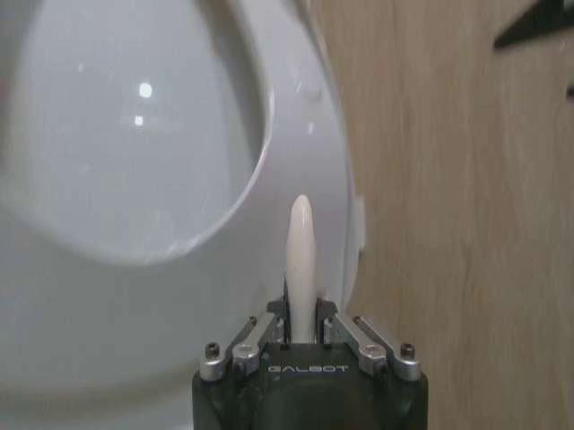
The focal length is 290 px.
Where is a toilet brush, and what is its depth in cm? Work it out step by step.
Location: (302, 259)
Edges: (286, 269), (314, 268)
Size in pixels = √((314 − 286)² + (269 − 268)²) = 28 px
Real size ≈ 1.8 cm
Depth = focal length × real size ÷ size in pixels = 290 × 1.8 ÷ 28 = 18.6 cm
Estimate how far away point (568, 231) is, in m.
0.37
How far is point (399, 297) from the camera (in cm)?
56.2
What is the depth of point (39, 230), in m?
0.16
